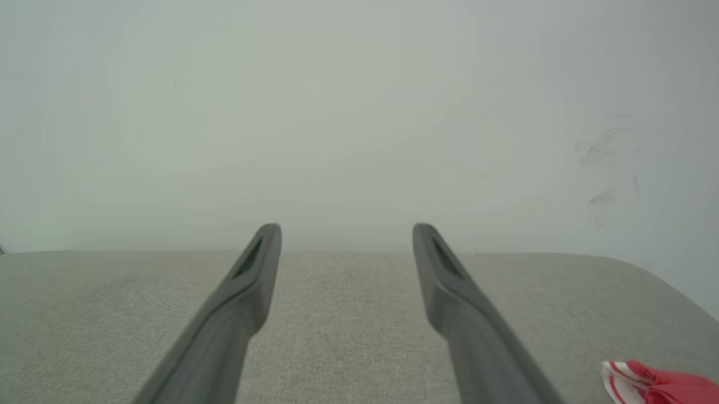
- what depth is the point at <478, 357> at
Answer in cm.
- Somewhere near 6.9 centimetres.
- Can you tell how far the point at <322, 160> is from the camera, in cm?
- Estimated at 62.0 centimetres.
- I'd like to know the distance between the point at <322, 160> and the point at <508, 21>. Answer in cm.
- Looks like 36.9 centimetres.
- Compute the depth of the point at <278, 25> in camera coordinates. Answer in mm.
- That's 549 millimetres.
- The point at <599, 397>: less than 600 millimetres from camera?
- yes
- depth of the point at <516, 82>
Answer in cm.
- Looks like 54.8 centimetres.
